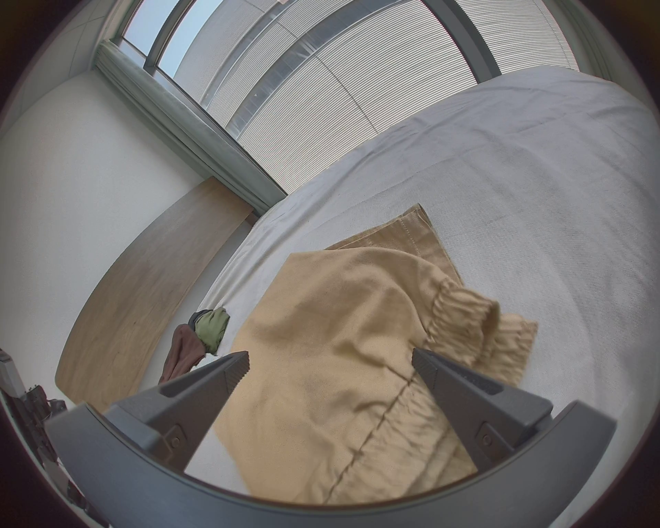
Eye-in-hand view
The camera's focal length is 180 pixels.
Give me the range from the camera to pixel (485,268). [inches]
3.9 in.
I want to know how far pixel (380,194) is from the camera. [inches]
10.6 in.
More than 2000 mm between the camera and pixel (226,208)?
No.
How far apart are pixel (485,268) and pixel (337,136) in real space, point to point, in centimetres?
102.3 cm.
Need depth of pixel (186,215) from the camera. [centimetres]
84.2 cm.
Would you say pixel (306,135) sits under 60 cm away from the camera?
No.
